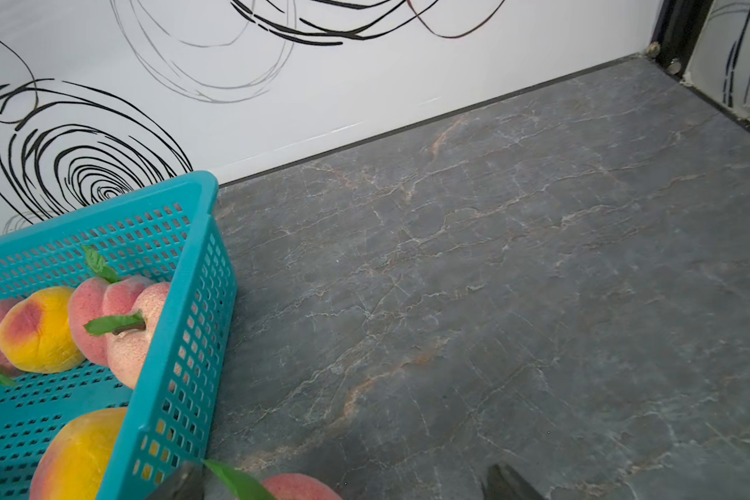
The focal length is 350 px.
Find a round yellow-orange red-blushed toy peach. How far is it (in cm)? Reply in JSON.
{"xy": [34, 337], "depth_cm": 30.7}
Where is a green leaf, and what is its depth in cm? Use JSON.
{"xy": [95, 260], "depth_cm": 30.8}
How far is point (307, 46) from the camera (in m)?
0.408
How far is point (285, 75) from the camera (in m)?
0.430
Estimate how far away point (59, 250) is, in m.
0.350
